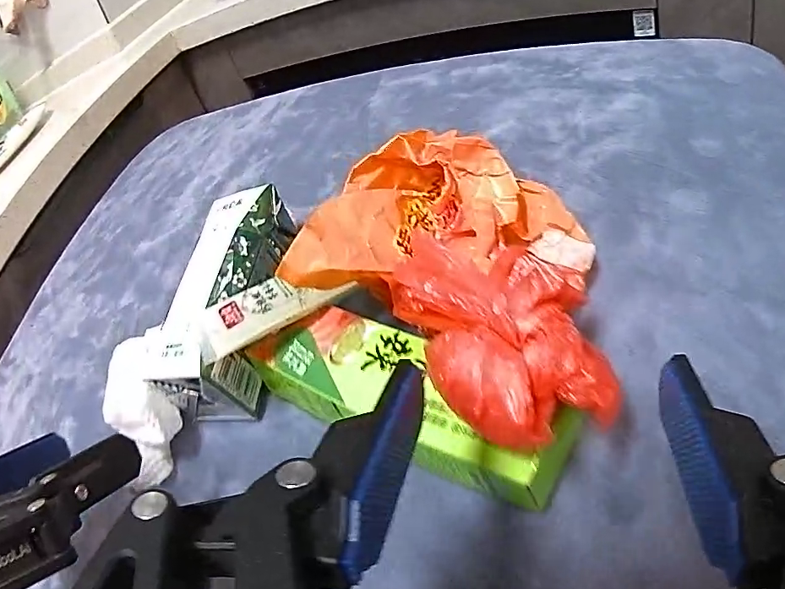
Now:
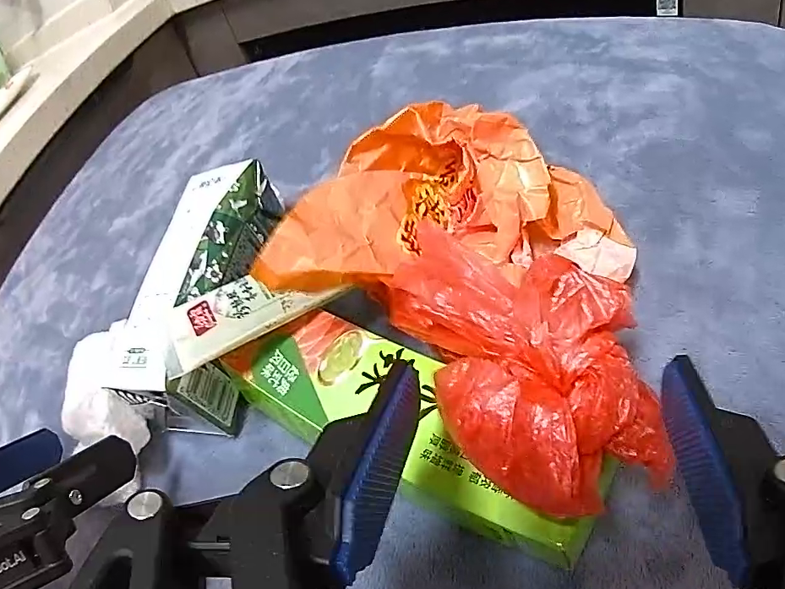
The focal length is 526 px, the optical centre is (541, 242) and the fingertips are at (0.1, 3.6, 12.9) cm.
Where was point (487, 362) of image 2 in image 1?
[463, 332]
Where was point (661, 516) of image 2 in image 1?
[619, 462]
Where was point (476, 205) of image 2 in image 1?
[458, 214]
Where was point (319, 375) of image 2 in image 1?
[331, 357]
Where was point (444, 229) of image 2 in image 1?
[432, 235]
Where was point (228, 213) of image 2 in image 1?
[249, 229]
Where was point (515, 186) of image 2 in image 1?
[489, 196]
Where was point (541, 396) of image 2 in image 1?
[502, 353]
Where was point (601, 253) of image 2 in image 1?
[564, 249]
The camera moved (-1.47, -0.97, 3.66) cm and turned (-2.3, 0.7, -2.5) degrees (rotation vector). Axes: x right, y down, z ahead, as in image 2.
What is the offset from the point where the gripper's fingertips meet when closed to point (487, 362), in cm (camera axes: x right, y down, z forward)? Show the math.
Same point in image 1: (463, 332)
Lens distortion: small
Without the rotation = (463, 332) rotated by (2.3, -0.7, 2.5) degrees = (454, 307)
Shift in y = 307 - 362 = -55 px
Pixels from centre = 307 - 242 = 65 px
Depth = (focal length × move down - pixels from centre × move ahead) / shift = (526 × (-0.97) - 65 × 3.66) / (-55) = (-510.22 - 237.9) / (-55) = -748.12 / (-55) = 13.6 cm
Right of the camera = (x - centre x) × depth / focal length = (487 - 541) × 13.6 / 526 = -1.4 cm
Down from the camera = (y - centre y) × depth / focal length = (362 - 242) × 13.6 / 526 = 3.1 cm
Offset = (right, down, depth) - fingertips = (-1.4, 3.1, 13.6) - (0.1, 3.6, 12.9) = (-1.5, -0.5, 0.7) cm
Between the fingers? maybe
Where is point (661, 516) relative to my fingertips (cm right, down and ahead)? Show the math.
Same point in image 1: (619, 462)
Lens distortion: too large to triangulate
Depth ≈ 14.2 cm
Right of the camera ≈ 3.7 cm
Down from the camera ≈ 8.4 cm
Offset = (right, down, depth) - fingertips = (3.7, 8.4, 14.2) - (0.1, 3.6, 12.9) = (3.6, 4.8, 1.3) cm
Between the fingers? no
